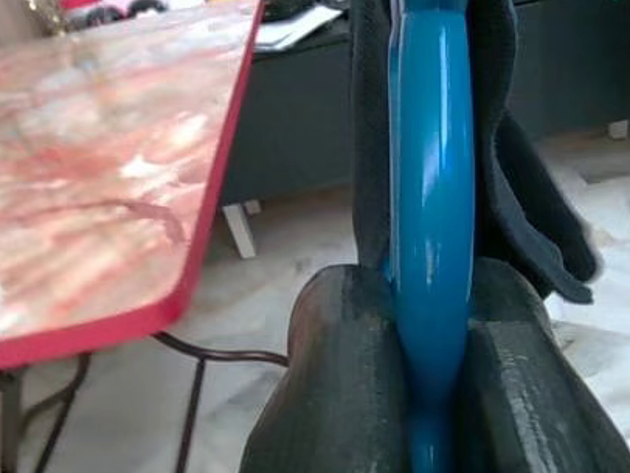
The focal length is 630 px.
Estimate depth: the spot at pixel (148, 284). 36.2 cm or so.
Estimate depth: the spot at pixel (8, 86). 83.0 cm or so.
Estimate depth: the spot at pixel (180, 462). 100.0 cm or so.
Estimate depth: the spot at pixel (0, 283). 40.0 cm or so.
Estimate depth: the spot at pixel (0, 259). 42.6 cm or so.
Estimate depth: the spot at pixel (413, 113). 7.7 cm or so.
